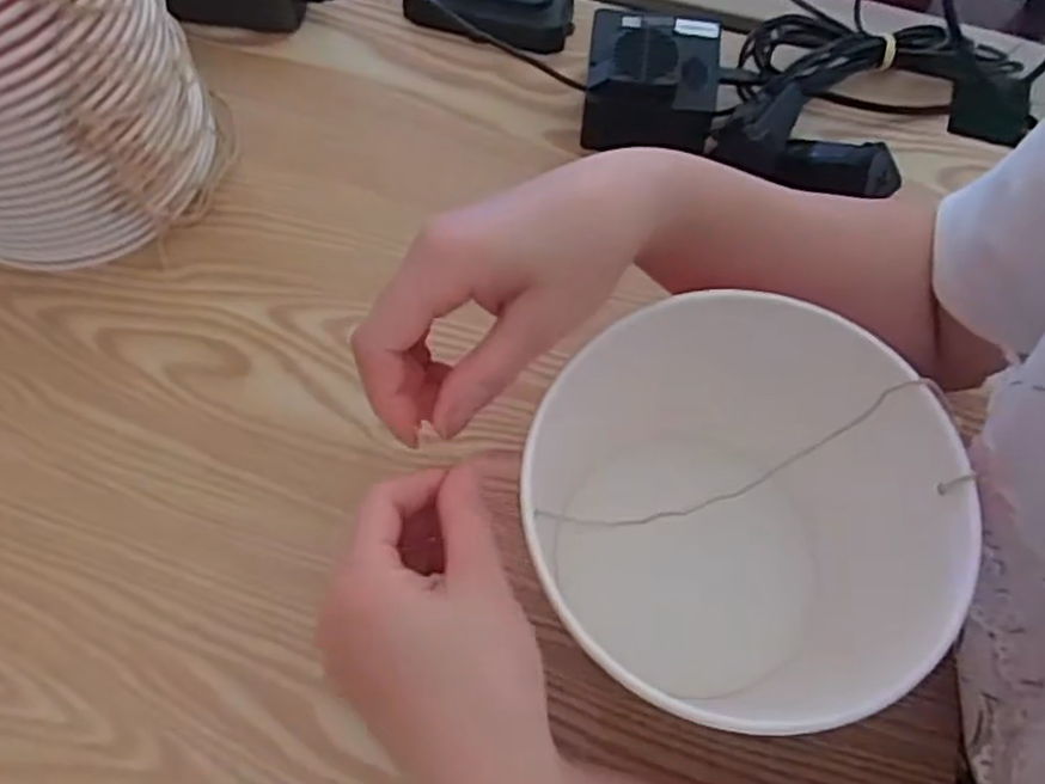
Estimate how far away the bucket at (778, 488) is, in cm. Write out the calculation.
Edges: (520, 514), (979, 514)
Real size ≈ 19.7 cm
Size in pixels = 979 − 520 = 459 px
Focal length ≈ 860 px
Distance = focal length × real size / size in pixels = 860 × 19.7 / 459 = 36.9 cm
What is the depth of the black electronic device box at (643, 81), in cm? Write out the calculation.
Edges: (651, 13), (651, 146)
Real size ≈ 8.0 cm
Size in pixels = 146 − 13 = 133 px
Distance = focal length × real size / size in pixels = 860 × 8.0 / 133 = 51.7 cm
